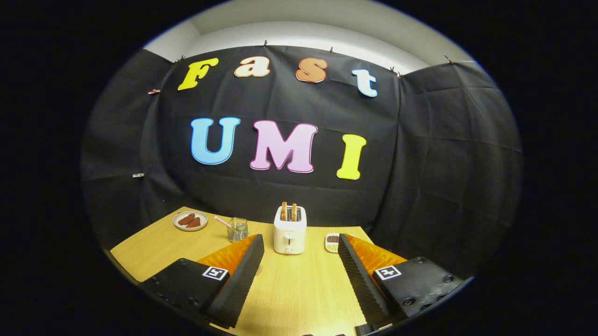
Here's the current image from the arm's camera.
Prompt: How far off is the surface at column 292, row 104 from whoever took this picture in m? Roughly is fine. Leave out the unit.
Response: 0.79

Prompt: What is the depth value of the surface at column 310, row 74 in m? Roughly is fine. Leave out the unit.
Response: 0.77

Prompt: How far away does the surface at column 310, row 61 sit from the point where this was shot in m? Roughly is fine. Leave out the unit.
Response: 0.75

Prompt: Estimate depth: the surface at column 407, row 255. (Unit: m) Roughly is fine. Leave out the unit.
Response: 0.68

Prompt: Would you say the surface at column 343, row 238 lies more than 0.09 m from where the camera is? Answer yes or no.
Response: yes

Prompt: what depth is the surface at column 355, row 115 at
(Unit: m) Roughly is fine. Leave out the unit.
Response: 0.83

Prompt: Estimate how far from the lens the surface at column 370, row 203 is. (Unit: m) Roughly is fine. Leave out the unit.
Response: 0.92

